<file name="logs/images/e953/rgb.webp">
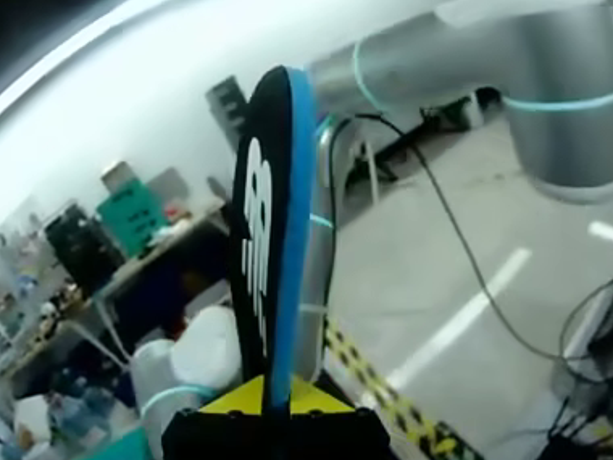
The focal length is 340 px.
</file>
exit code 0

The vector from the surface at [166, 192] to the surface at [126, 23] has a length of 1.62 metres.
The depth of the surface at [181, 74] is 2.57 metres.
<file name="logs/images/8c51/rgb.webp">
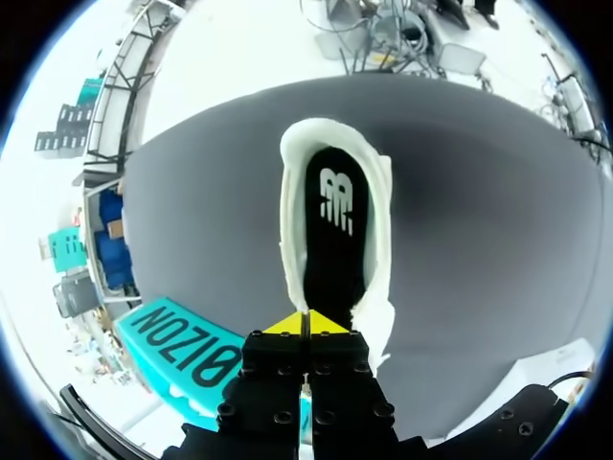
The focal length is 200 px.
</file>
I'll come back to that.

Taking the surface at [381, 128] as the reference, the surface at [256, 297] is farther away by 0.10 metres.
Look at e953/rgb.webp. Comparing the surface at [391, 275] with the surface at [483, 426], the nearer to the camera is the surface at [483, 426].
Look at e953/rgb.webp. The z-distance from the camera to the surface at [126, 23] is 2.27 metres.
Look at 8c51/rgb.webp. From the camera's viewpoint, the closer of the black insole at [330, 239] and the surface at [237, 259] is the black insole at [330, 239].
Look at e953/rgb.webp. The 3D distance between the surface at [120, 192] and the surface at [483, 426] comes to 2.67 metres.
